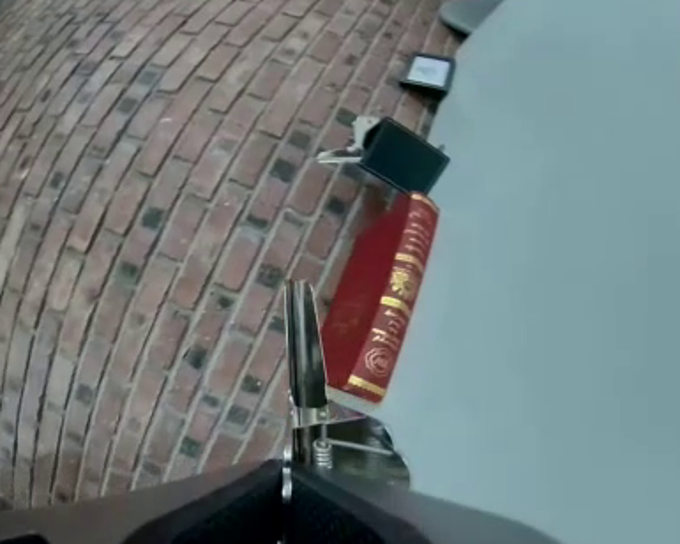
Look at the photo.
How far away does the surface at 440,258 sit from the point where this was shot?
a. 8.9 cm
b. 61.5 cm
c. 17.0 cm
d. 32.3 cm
d. 32.3 cm
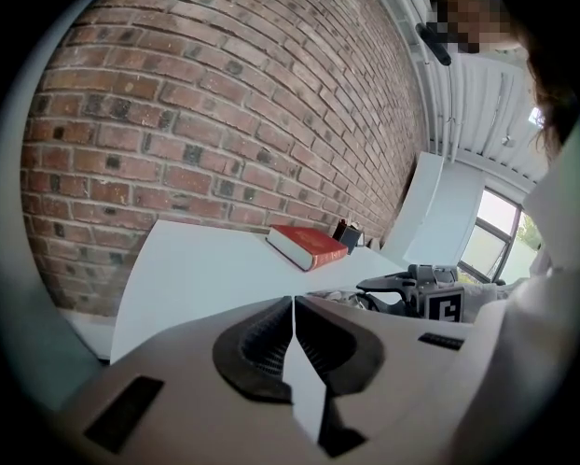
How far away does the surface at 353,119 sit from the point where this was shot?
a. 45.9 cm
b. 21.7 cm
a. 45.9 cm
